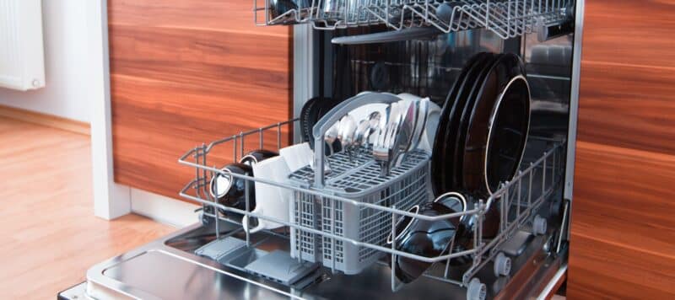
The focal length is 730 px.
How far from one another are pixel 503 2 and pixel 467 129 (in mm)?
166

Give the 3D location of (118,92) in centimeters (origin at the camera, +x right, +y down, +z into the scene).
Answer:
(-51, -13, 170)

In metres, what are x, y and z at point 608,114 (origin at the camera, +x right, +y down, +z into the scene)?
(0.36, -0.05, 0.97)

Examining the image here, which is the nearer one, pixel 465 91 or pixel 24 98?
pixel 465 91

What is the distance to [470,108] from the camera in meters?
0.90

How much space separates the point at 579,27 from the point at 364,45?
41 centimetres

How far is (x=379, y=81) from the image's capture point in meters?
1.30

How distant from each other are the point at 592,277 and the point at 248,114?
73 centimetres

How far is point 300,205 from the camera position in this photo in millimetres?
846

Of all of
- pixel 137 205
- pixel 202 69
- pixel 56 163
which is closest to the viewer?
pixel 202 69

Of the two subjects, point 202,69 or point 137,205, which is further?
point 137,205

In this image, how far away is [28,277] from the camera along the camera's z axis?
1600mm

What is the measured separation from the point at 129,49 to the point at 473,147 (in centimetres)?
101

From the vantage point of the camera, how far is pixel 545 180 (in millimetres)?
1093

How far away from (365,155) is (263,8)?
314 mm

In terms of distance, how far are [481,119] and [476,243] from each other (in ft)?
0.61

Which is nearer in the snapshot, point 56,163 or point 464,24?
point 464,24

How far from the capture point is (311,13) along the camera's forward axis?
0.94 m

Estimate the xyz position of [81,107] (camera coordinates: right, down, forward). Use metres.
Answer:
(-1.13, -0.19, 3.21)

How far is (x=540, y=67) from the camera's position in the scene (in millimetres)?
1167

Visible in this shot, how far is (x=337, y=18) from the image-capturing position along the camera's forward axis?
0.95 metres

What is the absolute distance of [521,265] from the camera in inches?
36.6

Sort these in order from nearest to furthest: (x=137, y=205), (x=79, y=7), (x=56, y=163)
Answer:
(x=137, y=205) < (x=56, y=163) < (x=79, y=7)
